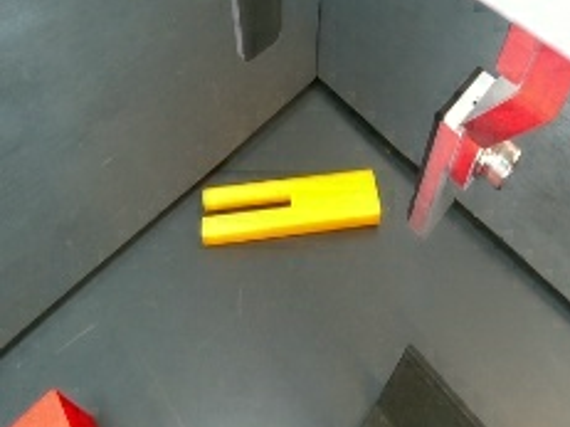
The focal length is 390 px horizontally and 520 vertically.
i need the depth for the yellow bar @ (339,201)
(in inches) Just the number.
13.0
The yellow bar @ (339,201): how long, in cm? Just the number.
15.4
